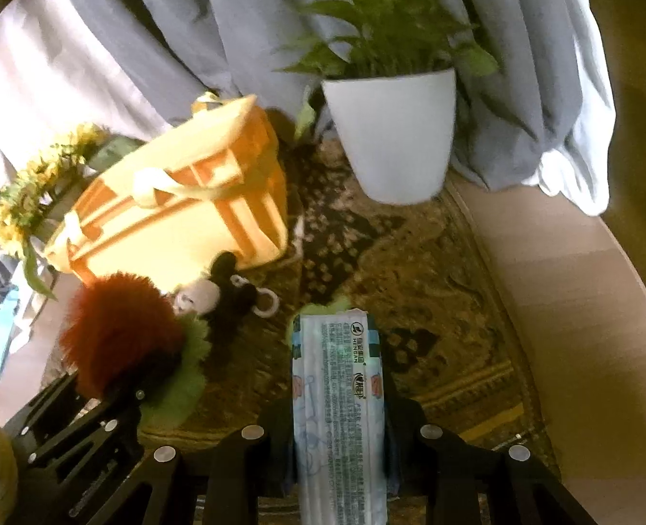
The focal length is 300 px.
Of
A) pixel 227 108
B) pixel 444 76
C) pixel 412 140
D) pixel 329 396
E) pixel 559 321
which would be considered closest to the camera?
pixel 329 396

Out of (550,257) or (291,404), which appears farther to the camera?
(550,257)

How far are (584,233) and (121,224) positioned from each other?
49.7 centimetres

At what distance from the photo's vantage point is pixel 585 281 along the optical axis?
0.205 m

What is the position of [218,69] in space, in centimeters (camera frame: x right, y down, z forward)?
(-16.1, -30.0, 36.6)

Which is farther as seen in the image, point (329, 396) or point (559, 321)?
point (559, 321)

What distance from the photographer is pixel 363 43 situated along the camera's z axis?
230 millimetres

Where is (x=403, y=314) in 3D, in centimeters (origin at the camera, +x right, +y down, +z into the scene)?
(6.6, 4.2, 23.6)

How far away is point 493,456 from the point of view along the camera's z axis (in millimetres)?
57

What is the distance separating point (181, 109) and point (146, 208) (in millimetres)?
274

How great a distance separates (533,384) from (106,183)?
1.927 feet

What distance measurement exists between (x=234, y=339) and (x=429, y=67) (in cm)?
31.8

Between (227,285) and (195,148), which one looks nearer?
(227,285)

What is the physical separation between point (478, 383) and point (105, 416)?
0.227 meters

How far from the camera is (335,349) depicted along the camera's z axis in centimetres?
8.6

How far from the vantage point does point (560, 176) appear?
0.276 m

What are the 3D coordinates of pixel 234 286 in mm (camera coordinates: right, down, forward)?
(-79, 20, 257)

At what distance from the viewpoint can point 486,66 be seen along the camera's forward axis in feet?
0.542

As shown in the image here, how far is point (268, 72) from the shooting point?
34.5 centimetres

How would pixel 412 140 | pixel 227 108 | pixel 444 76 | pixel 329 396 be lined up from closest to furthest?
pixel 329 396 < pixel 444 76 < pixel 412 140 < pixel 227 108

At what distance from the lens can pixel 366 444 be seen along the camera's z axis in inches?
2.81

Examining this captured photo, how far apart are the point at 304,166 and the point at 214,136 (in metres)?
0.144

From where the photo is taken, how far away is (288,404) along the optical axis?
0.296ft
